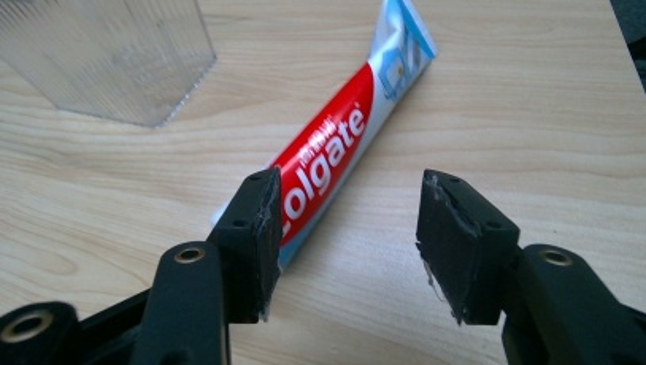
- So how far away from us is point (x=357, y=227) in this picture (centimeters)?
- 16.7 centimeters.
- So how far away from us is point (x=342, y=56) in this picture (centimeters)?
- 24.6 centimeters.
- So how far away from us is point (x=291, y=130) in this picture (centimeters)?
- 20.9 centimeters.
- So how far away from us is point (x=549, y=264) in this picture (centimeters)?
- 6.5 centimeters.
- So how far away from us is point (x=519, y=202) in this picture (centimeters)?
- 16.5 centimeters.
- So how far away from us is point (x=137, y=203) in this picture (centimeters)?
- 19.1 centimeters.
